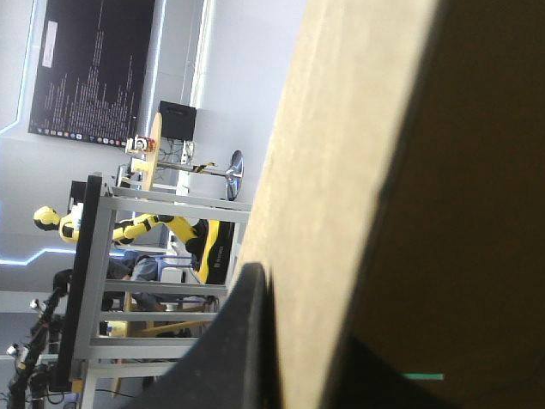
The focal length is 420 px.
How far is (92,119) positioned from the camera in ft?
15.39

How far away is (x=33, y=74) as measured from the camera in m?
4.44

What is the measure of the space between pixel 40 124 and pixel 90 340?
3.75 meters

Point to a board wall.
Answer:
[341,170]

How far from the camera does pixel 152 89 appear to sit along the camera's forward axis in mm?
4781

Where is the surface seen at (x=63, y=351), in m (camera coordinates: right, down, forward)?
(-0.743, 0.522, 1.544)

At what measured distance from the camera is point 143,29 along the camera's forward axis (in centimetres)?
460.3

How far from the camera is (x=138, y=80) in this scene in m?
4.74

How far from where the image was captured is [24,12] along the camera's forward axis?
14.147 ft

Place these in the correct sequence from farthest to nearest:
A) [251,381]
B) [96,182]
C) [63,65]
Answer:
[63,65]
[96,182]
[251,381]

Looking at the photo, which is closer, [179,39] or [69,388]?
[69,388]

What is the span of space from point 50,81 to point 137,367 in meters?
3.91

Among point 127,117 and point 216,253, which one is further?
point 127,117

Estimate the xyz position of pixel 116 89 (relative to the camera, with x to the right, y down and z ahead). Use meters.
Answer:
(-1.738, -1.279, 4.679)

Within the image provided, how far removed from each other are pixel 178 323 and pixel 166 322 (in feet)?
0.26

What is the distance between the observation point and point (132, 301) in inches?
139.66

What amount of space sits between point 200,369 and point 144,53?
5106 millimetres

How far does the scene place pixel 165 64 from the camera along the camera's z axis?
4.77 m
